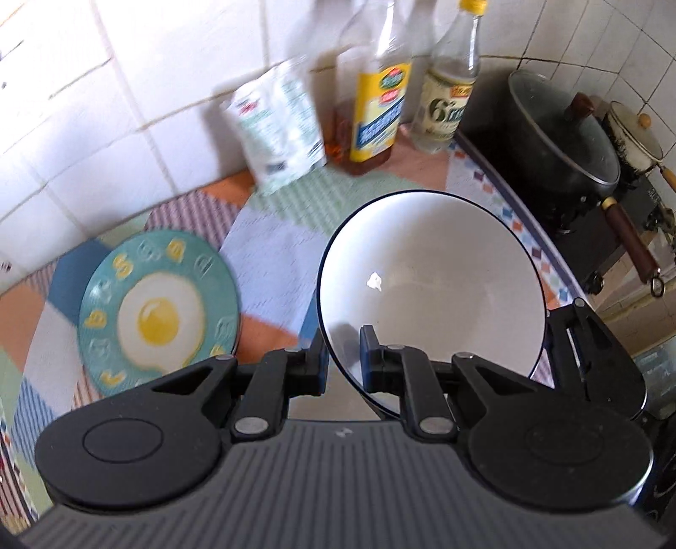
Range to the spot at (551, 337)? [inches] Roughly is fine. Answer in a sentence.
The camera is separated from the spot at (551, 337) by 5 in.

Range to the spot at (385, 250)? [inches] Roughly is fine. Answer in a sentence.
The camera is separated from the spot at (385, 250) by 7 in.

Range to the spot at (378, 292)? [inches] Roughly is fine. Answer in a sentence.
The camera is separated from the spot at (378, 292) by 7 in.

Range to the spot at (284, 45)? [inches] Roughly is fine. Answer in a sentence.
The camera is separated from the spot at (284, 45) by 11 in.

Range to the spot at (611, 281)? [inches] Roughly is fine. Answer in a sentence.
The camera is separated from the spot at (611, 281) by 21 in.

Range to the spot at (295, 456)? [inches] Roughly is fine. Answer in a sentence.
The camera is separated from the spot at (295, 456) by 2 in.

